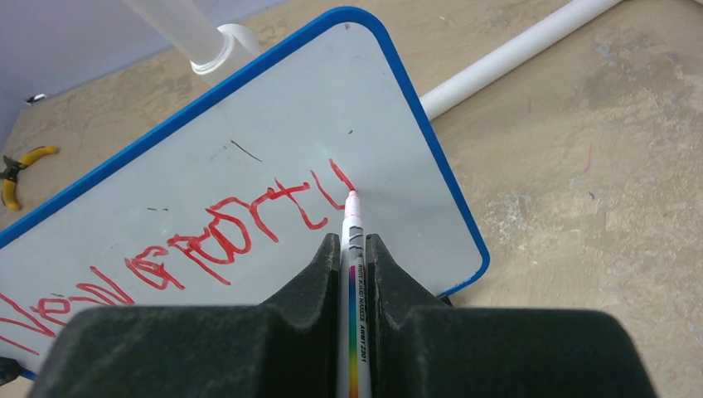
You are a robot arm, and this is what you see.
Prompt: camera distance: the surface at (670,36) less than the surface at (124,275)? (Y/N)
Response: N

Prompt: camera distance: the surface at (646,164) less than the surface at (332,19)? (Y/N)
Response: N

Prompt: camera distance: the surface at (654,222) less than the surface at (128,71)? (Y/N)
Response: Y

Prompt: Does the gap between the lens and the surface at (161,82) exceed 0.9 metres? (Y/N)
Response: N

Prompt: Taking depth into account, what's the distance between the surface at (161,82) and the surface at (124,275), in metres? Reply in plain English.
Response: The straight-line distance between the surface at (161,82) and the surface at (124,275) is 0.468 metres.

